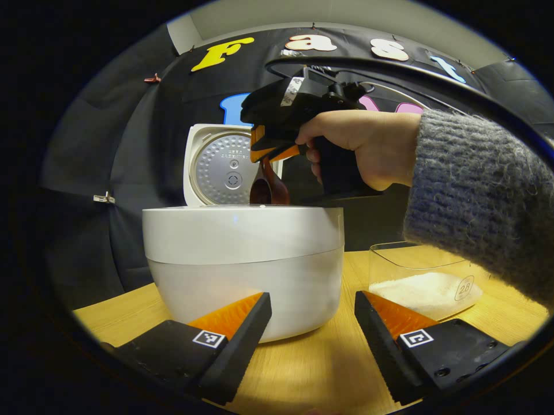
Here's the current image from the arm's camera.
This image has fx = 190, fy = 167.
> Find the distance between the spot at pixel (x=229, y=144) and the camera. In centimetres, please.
About 38.6 centimetres
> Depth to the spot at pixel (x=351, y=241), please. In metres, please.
About 0.619 metres
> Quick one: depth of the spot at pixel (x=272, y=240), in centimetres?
About 14.1 centimetres
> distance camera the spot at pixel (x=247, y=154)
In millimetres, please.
About 400 millimetres
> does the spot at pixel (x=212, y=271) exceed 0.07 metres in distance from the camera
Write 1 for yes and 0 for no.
1
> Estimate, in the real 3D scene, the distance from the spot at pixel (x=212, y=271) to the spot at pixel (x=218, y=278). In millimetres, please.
About 8 millimetres
